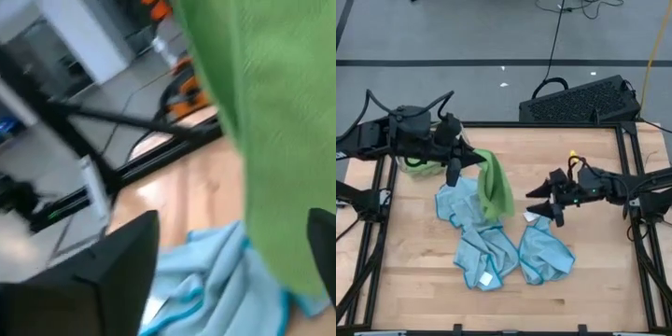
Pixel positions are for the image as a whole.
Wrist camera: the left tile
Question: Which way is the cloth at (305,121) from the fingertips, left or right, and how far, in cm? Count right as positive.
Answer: +4.2

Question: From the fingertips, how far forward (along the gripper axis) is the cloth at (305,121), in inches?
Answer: 2.3

